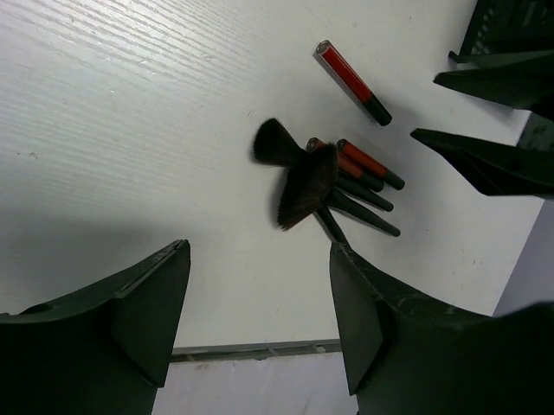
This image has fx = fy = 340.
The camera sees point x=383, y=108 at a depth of 12.4 in.
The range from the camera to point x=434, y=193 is 16.6 in.
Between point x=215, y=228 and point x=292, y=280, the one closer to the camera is point x=215, y=228.
